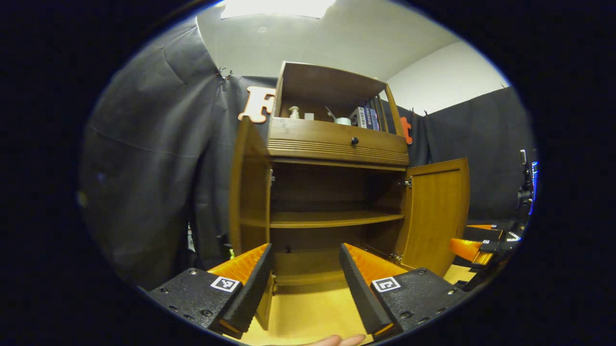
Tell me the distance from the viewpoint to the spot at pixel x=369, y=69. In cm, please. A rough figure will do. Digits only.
130
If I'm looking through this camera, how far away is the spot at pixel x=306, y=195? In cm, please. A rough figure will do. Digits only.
78
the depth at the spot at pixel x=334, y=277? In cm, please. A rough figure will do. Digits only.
48
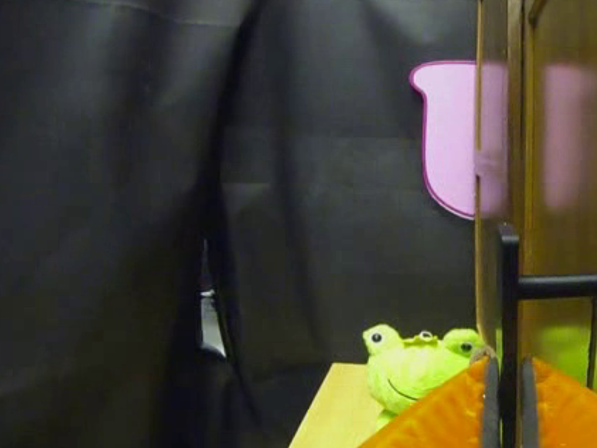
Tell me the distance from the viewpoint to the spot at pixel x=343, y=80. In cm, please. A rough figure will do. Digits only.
71
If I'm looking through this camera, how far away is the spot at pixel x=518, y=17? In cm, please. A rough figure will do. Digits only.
30
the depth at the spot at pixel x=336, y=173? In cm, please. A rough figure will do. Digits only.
74
